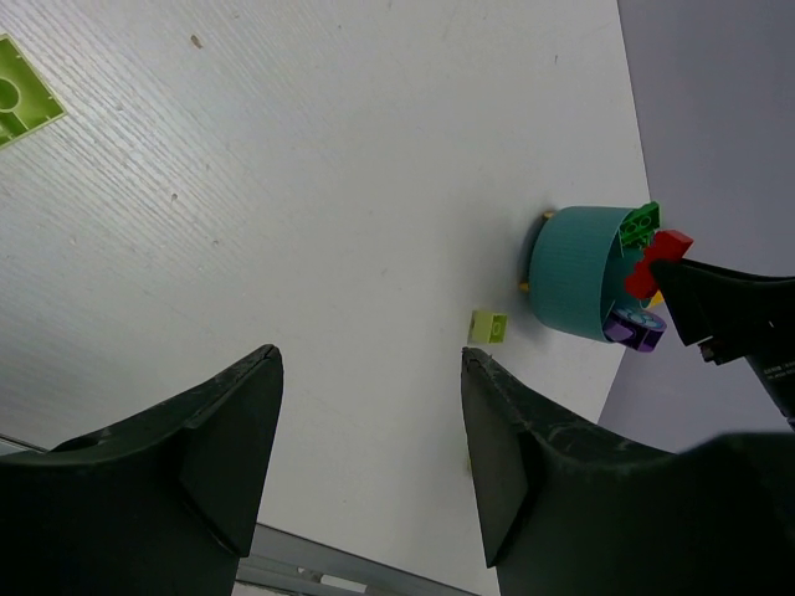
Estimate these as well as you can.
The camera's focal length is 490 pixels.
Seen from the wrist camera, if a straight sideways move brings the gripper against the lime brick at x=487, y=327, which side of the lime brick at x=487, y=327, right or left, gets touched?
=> left
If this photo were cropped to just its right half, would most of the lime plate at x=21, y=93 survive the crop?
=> no
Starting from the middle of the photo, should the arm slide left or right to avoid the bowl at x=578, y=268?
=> left
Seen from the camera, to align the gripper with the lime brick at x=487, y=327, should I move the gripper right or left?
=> right
